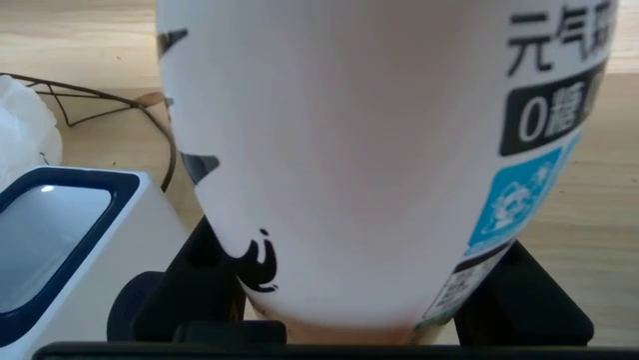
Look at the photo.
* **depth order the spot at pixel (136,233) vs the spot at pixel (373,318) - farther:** the spot at pixel (136,233)
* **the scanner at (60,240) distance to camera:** 15.0cm
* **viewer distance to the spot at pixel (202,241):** 9.0cm
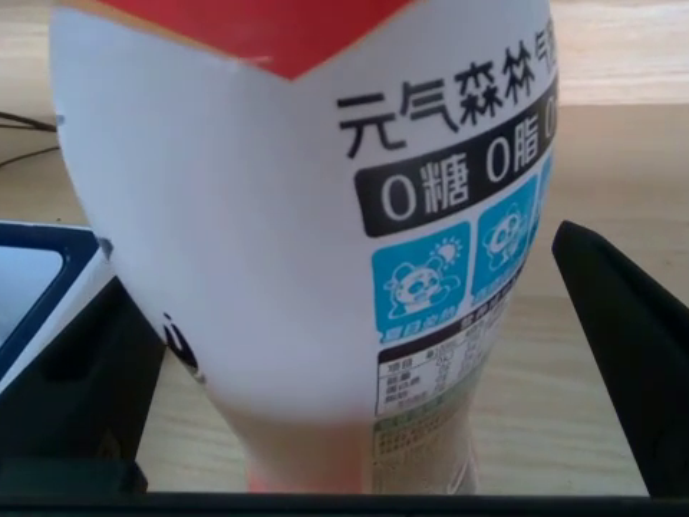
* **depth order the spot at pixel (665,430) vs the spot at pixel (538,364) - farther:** the spot at pixel (538,364)
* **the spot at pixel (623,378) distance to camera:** 9.4cm
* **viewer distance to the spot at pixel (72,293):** 16.7cm
